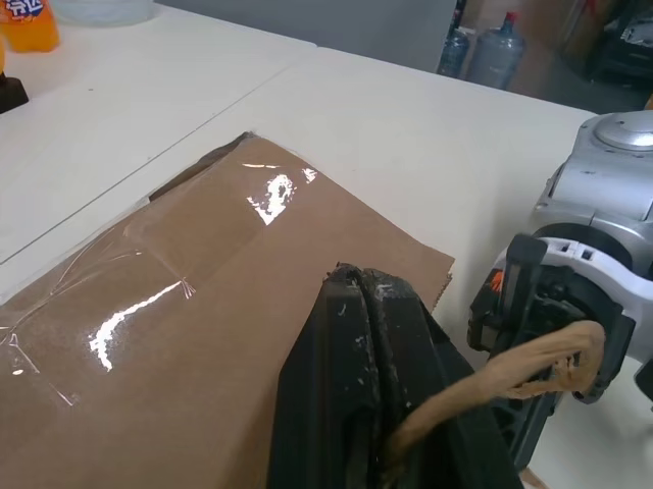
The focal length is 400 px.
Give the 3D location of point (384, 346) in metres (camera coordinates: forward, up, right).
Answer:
(0.064, -0.016, 0.009)

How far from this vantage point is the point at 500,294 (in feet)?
0.545

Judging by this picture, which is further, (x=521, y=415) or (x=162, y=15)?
(x=162, y=15)

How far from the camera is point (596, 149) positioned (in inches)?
8.02

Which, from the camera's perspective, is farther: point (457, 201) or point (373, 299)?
point (457, 201)

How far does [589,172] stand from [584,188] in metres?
0.011

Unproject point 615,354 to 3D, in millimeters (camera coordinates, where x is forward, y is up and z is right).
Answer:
(148, -40, 109)

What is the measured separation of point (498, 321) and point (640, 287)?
0.054m

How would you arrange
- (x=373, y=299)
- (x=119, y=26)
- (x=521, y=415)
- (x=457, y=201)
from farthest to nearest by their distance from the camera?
(x=119, y=26), (x=457, y=201), (x=521, y=415), (x=373, y=299)

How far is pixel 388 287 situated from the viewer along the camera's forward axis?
79 mm

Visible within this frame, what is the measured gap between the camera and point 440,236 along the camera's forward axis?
292 mm

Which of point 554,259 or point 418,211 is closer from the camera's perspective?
point 554,259

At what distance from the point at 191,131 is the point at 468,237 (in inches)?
10.48

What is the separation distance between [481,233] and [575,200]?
112 millimetres

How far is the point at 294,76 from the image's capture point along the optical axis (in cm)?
48.4

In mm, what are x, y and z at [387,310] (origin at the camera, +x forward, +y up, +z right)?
(71, -11, 11)

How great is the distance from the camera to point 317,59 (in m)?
0.528

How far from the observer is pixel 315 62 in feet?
1.703

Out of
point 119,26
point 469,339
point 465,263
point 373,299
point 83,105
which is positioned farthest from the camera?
point 119,26

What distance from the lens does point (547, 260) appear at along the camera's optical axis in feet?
0.540

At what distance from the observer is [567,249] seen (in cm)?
16.4

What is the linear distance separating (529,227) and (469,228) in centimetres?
9.9

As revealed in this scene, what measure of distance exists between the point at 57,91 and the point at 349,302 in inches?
18.51
